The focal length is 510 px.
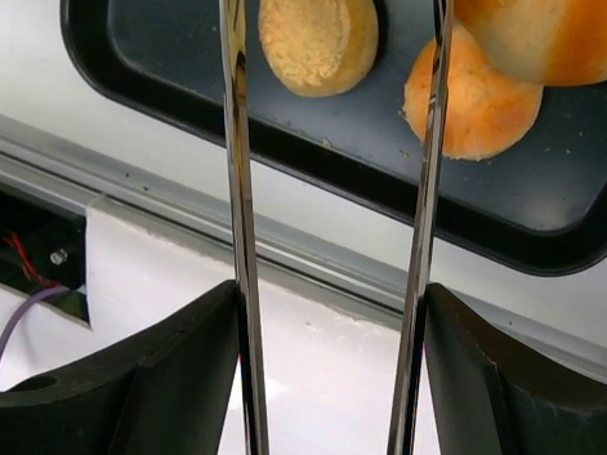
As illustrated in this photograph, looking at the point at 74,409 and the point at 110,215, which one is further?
the point at 110,215

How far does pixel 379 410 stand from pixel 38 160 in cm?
32.3

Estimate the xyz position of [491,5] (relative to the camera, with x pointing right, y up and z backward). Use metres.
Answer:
(0.074, 0.088, -0.193)

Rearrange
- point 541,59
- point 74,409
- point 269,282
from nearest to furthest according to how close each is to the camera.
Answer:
point 74,409
point 541,59
point 269,282

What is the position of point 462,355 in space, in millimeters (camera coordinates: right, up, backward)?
(30, -24, -92)

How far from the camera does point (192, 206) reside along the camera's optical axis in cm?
36.9

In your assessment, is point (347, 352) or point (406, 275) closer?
point (406, 275)

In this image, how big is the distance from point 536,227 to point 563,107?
0.070 metres

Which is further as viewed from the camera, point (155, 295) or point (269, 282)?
point (155, 295)

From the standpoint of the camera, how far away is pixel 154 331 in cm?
10.6

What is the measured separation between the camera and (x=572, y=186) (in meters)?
0.265

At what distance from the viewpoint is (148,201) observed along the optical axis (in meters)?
0.382

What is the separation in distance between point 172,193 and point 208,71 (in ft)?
0.315

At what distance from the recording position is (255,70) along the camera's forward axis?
0.999 feet

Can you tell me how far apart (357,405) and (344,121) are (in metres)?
0.217

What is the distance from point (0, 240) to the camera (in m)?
0.432

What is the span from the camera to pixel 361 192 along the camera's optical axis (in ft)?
0.967

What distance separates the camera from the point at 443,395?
4.36 inches

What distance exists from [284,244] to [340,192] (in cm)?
7.5

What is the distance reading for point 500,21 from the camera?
0.632ft

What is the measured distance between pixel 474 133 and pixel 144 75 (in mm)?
213

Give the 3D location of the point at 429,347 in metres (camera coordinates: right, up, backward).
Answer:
(0.033, -0.032, -0.131)

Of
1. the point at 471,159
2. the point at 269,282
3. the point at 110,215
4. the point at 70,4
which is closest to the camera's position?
the point at 471,159
